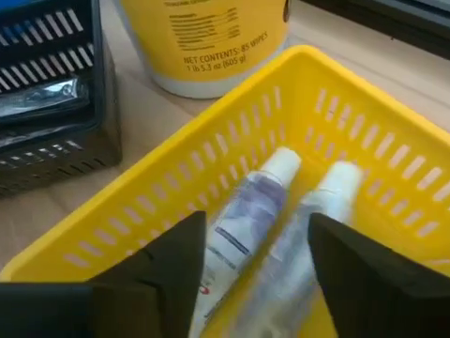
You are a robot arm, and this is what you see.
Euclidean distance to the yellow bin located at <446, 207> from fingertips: 7.4 cm.
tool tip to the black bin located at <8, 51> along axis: 11.9 cm.
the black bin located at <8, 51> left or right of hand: Left.
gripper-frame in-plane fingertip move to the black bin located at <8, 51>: Left by 16.0 cm, then up by 6.0 cm.
